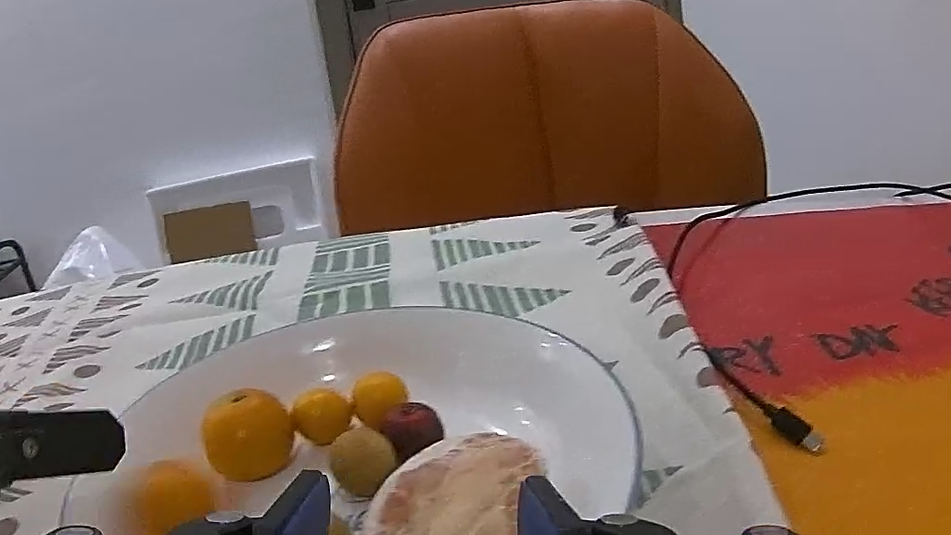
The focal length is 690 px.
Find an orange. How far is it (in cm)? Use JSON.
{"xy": [248, 427], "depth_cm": 26.5}
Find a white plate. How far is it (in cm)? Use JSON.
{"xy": [490, 373], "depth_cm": 28.6}
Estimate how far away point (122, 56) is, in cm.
157.1
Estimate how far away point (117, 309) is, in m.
0.480
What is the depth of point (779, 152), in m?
1.193
